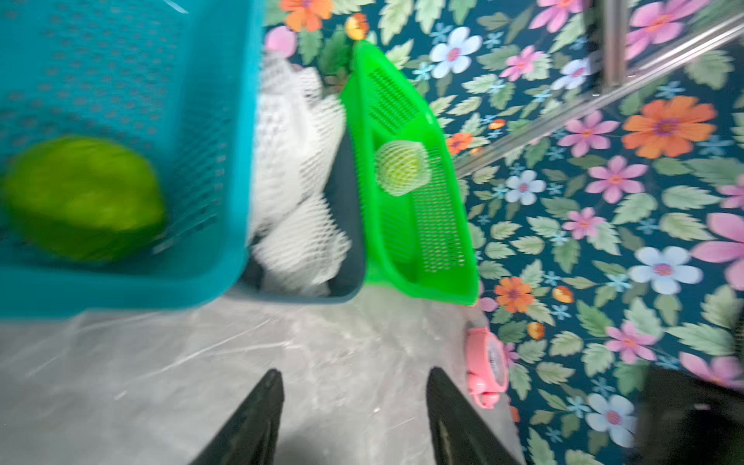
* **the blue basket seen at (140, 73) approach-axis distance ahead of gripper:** 0.209 m
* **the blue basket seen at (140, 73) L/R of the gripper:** left
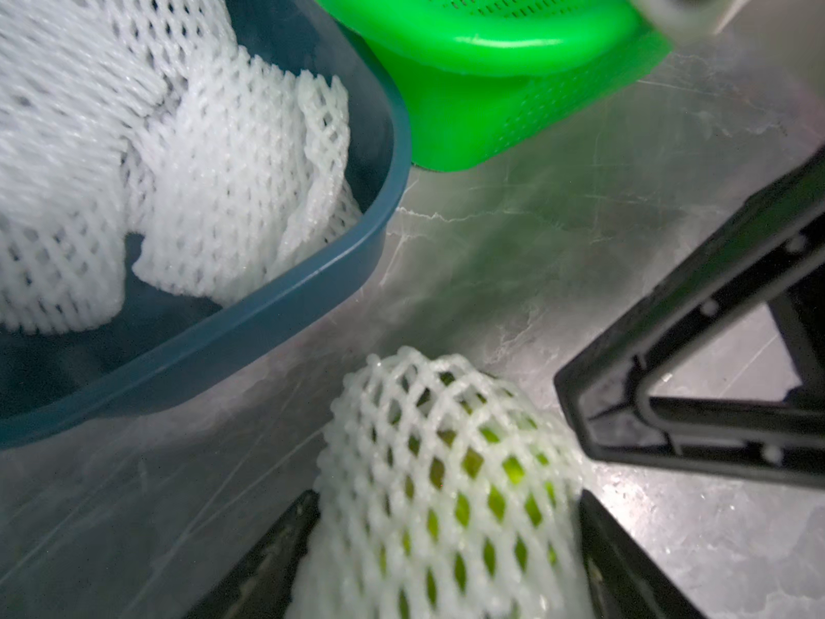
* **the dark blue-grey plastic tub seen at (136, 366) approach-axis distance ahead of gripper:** 0.008 m
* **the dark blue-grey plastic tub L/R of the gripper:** left
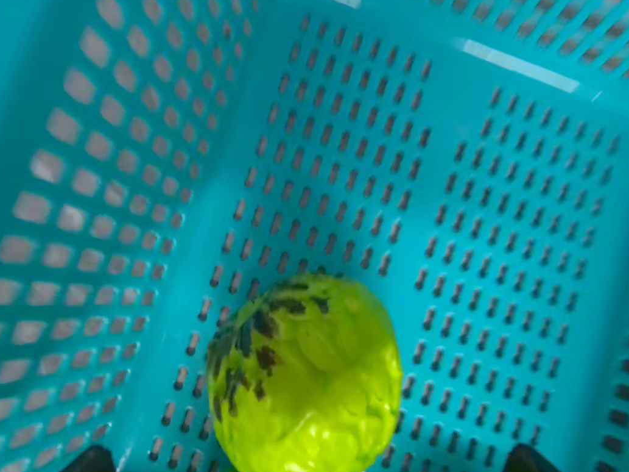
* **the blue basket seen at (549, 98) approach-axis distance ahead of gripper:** 0.139 m
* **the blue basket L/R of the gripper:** right
